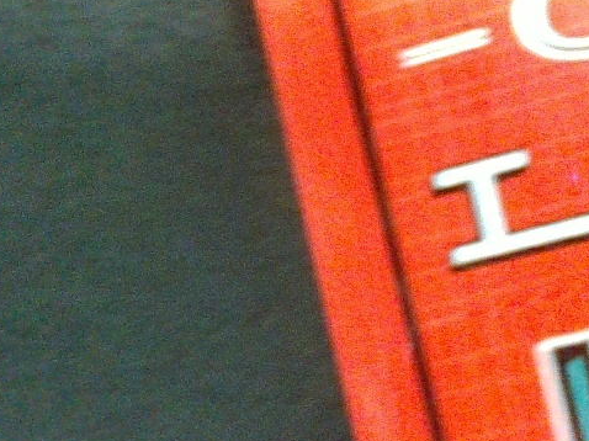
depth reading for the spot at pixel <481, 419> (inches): 3.0
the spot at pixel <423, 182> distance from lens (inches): 2.9
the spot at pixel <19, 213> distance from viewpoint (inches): 3.5
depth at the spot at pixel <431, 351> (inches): 3.0
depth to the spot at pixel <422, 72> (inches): 2.9
